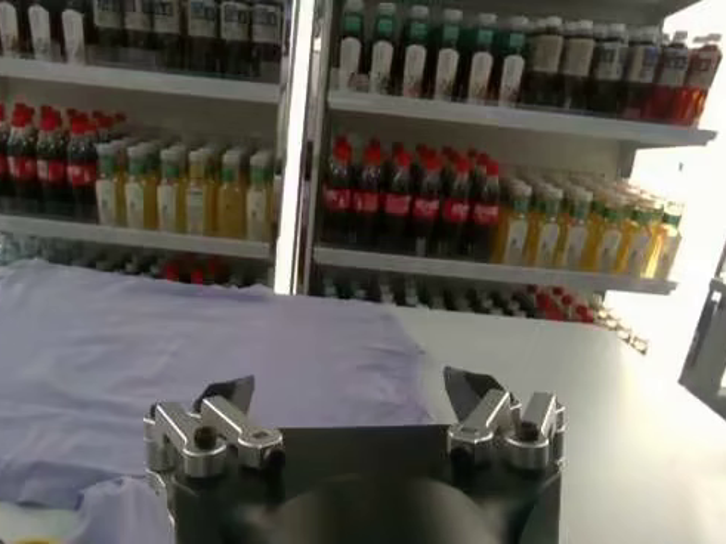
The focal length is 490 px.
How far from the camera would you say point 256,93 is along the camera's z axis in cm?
107.8

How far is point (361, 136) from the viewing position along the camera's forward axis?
1439 mm

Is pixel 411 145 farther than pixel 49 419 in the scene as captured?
Yes

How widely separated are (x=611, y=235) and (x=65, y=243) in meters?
1.454

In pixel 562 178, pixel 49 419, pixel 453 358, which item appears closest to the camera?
pixel 49 419

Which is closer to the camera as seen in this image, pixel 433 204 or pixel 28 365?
pixel 28 365

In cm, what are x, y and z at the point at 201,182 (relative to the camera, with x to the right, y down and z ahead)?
(-38.2, -21.1, 114.3)

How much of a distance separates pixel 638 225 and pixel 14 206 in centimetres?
150.3

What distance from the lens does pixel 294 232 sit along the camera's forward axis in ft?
3.444

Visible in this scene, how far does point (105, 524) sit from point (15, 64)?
118.5 centimetres

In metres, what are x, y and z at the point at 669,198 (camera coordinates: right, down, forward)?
(0.733, -0.175, 1.209)

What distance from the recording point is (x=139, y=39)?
3.545ft

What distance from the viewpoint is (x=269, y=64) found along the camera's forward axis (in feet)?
3.642

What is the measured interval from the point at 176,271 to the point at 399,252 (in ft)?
1.885

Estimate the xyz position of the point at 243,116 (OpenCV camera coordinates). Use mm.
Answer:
(-353, -457, 1424)

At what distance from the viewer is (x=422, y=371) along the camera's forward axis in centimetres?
51.9

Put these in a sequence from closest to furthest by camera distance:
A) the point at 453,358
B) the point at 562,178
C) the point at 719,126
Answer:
1. the point at 453,358
2. the point at 562,178
3. the point at 719,126

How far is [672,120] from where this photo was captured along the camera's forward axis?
1163 millimetres

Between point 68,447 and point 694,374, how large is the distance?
1.200 metres

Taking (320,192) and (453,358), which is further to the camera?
(320,192)

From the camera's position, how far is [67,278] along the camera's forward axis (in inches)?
24.68

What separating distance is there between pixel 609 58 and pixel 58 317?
118.9 cm

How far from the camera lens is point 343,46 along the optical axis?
1.090 meters
